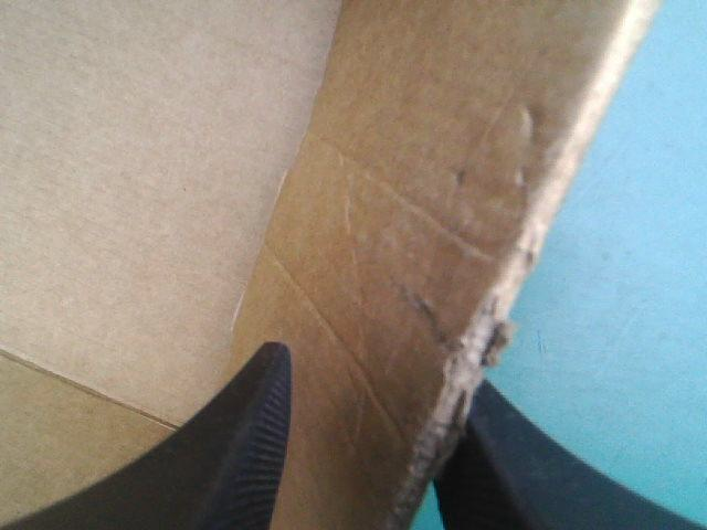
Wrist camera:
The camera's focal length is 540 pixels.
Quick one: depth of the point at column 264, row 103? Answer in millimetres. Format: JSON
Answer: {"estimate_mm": 193}
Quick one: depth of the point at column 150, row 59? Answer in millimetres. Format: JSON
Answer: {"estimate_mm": 195}
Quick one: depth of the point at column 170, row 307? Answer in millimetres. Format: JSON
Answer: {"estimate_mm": 205}
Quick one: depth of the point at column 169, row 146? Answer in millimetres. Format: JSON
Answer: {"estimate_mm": 198}
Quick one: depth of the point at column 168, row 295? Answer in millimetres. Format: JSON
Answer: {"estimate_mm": 205}
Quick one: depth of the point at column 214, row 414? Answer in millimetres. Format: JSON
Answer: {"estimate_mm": 87}
